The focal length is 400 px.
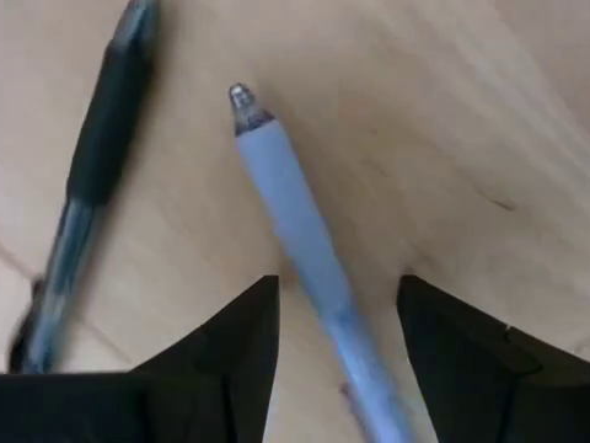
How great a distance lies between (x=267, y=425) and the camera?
118 millimetres

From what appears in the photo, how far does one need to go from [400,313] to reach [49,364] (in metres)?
0.102

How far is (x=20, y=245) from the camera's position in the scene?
0.334ft

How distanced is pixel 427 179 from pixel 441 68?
0.022 m

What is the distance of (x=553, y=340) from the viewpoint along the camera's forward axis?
96 millimetres

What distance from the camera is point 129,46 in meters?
0.078

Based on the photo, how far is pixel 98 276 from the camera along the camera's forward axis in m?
0.103

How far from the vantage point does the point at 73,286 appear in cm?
10.5

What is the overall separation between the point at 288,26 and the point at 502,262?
0.069 m

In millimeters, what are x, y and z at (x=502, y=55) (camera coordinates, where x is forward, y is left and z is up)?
(73, -39, 31)

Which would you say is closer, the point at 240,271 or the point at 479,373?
the point at 479,373

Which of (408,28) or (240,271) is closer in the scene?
(408,28)

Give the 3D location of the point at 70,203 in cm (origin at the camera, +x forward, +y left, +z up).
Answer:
(9.4, 5.3, 0.4)

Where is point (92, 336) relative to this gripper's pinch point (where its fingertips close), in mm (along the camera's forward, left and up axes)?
(2, 69, -13)

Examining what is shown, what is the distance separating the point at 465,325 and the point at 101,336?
9.4 cm

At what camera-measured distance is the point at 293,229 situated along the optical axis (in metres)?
0.087

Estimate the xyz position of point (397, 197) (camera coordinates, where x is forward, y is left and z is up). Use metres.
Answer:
(0.086, -0.022, 0.005)

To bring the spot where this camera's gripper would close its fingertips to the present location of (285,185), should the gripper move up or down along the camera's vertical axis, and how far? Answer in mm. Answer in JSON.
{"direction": "up", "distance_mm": 27}

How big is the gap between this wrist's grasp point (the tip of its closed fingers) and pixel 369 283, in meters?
0.015

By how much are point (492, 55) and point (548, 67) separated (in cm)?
1.1

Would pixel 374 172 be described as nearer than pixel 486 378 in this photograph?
No

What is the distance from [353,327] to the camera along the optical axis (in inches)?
3.80

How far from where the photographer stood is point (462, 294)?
9.4cm

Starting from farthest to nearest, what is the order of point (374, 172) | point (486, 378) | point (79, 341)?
1. point (79, 341)
2. point (374, 172)
3. point (486, 378)

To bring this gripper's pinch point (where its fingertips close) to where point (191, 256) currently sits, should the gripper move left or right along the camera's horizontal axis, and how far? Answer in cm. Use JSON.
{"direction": "left", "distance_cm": 3.8}

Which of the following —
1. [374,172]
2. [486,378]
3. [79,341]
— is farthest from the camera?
[79,341]

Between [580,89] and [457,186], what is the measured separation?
0.028m
